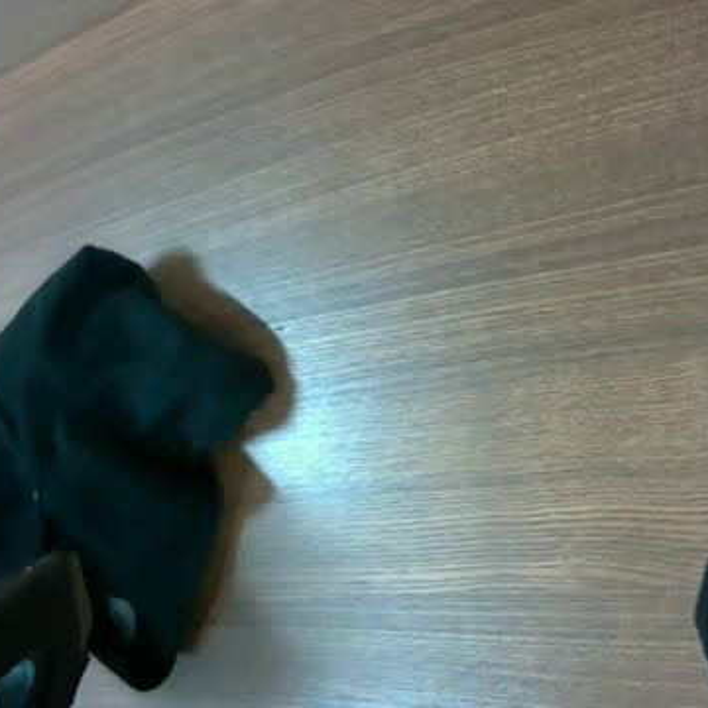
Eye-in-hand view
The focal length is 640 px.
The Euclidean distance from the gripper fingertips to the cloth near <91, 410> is 31.5 centimetres.
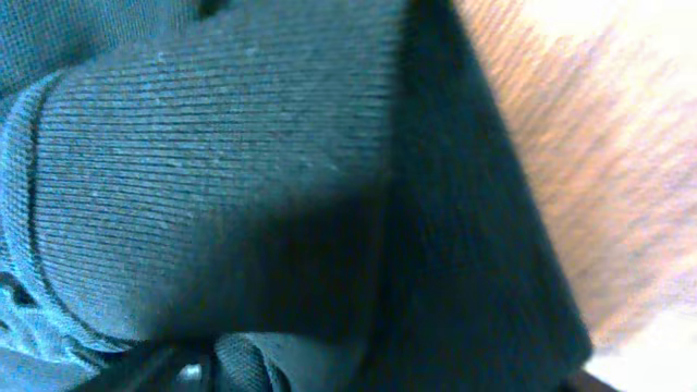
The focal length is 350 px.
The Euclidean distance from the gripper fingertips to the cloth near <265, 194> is 4.1 centimetres.
